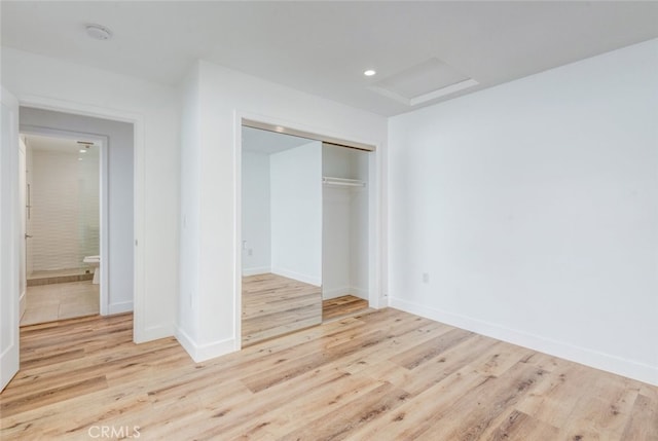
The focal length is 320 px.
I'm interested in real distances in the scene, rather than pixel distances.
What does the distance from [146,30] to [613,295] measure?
13.4 feet

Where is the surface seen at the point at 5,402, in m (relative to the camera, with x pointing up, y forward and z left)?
(-1.18, 2.08, 2.10)

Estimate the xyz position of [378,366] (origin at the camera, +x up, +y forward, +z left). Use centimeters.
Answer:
(-120, 263, -41)

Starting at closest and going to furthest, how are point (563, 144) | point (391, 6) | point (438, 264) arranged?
point (391, 6) → point (563, 144) → point (438, 264)

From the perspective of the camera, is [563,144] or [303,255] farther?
[303,255]

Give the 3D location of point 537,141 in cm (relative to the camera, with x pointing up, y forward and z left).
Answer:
(73, 296, -192)

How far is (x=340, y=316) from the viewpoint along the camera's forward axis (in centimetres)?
392

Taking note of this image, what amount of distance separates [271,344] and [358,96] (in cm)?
274

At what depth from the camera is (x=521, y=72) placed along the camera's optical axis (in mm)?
2932

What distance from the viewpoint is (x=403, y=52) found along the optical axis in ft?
8.54

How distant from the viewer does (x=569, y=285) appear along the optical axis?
2.79 metres

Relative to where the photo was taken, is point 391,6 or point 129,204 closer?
point 391,6

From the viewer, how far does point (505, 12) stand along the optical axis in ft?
6.79

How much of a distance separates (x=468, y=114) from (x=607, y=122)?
121cm

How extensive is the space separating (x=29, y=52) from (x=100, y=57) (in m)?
0.51

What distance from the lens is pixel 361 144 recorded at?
4004 mm

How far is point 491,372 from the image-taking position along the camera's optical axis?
2551mm

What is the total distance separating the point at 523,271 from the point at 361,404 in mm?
2034

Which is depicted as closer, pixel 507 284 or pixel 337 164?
pixel 507 284

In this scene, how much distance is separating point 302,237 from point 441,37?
2.65 metres

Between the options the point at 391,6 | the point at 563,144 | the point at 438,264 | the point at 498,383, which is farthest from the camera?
the point at 438,264

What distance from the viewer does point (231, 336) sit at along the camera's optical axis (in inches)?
114

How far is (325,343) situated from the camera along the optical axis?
3096 millimetres
